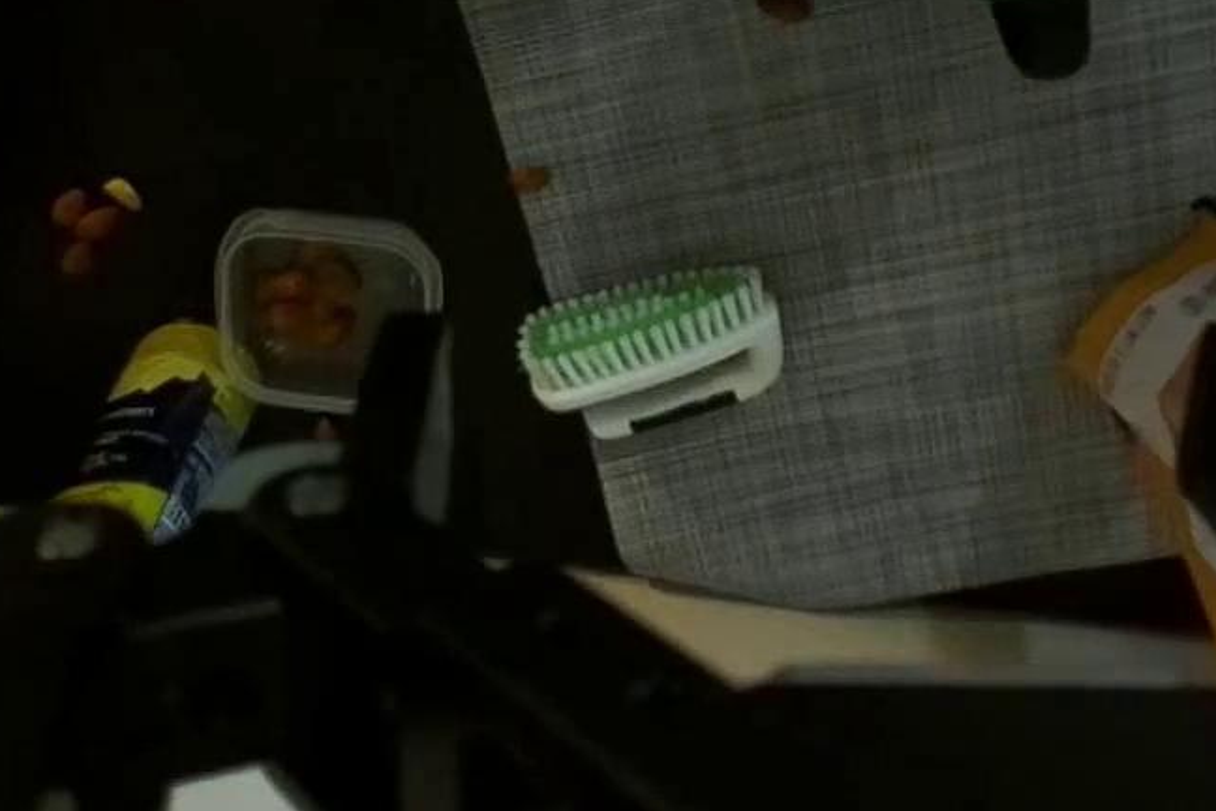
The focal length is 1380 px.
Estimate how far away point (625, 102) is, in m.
0.536
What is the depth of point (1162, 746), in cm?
9.0
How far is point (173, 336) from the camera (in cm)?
58.3
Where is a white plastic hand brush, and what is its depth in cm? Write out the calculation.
Location: (648, 351)
Edge pixels: (532, 387), (777, 315)
Apparent size = √((777 − 532)² + (387 − 315)²) = 255 px
Actual size ≈ 10.2 cm
Distance from the camera = focal length × actual size ÷ apparent size = 1380 × 10.2 ÷ 255 = 55.2 cm
